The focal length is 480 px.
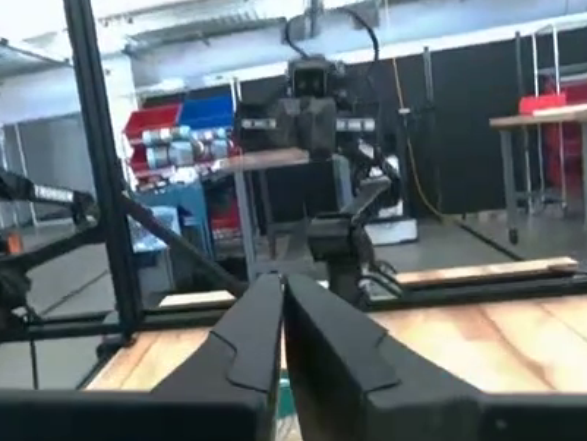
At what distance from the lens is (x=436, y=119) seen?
461.4cm

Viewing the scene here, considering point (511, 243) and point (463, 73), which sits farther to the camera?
point (463, 73)

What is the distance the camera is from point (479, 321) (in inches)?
27.15

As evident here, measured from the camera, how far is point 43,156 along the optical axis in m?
4.573

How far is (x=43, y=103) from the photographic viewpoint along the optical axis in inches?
179.39

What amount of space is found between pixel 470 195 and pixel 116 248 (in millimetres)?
4415

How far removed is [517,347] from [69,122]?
483.4 cm

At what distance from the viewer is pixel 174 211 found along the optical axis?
253.3 centimetres

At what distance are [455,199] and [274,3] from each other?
2.628 m

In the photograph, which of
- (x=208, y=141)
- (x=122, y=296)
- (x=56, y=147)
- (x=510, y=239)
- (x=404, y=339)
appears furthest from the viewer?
(x=56, y=147)

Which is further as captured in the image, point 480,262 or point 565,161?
point 565,161

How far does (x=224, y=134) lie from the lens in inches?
146.88

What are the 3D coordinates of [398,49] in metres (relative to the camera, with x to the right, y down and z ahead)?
(0.989, -1.641, 4.649)

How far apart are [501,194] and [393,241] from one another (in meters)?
1.184

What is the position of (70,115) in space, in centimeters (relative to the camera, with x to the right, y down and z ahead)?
(-227.4, -107.8, 456.0)

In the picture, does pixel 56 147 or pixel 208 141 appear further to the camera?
pixel 56 147

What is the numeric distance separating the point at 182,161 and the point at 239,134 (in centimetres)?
210.8

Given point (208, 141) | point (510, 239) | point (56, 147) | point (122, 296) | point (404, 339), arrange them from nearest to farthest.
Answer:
point (404, 339) < point (122, 296) < point (208, 141) < point (510, 239) < point (56, 147)

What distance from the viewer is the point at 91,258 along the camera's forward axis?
4761 millimetres

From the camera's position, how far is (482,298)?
75.5cm

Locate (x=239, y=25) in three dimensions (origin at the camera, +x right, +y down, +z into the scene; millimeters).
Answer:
(-574, -2036, 4867)

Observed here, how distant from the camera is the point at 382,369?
0.212ft

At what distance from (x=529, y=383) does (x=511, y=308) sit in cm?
21.4
